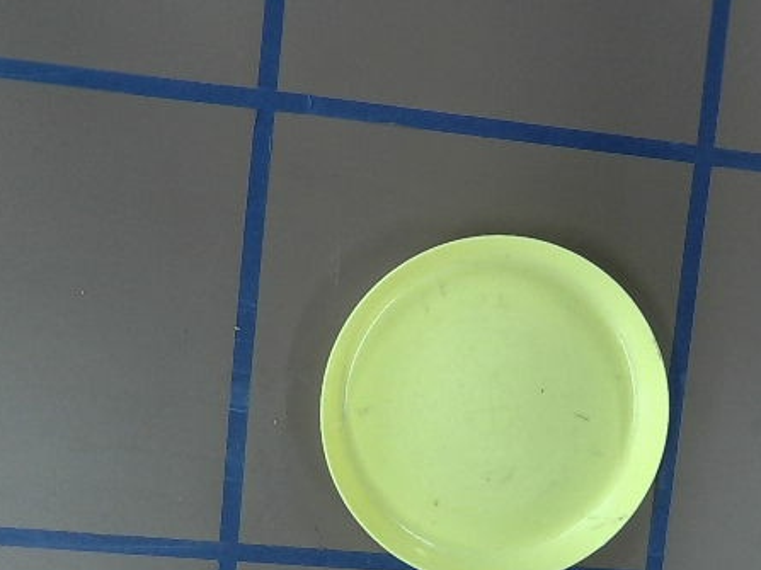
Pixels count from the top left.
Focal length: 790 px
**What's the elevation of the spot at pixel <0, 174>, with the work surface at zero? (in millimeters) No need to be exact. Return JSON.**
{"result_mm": 0}

